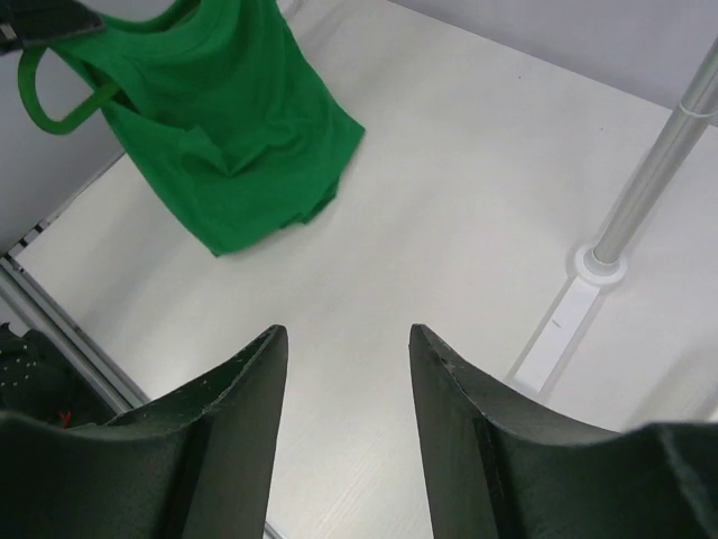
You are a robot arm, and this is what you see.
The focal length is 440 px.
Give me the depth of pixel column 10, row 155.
Around 63.9 centimetres.
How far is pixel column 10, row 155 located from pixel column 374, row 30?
Around 58.9 centimetres, point to point.
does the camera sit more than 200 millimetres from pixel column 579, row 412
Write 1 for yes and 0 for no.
1
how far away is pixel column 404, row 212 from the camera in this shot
Somewhere near 57.3 centimetres.
